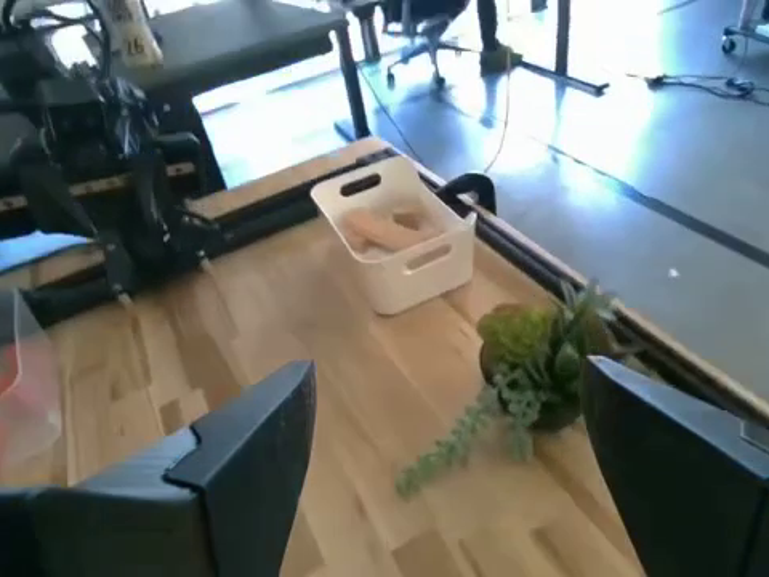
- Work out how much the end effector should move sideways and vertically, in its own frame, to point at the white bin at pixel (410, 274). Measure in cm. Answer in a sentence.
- It's 0.5 cm to the left and 12.1 cm down in the gripper's frame.
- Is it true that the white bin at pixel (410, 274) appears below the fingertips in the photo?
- No.
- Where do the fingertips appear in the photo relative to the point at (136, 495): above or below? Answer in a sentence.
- The fingertips appear above the point at (136, 495) in the photo.
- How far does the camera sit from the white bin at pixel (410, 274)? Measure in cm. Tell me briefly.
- It's about 54.2 cm away.
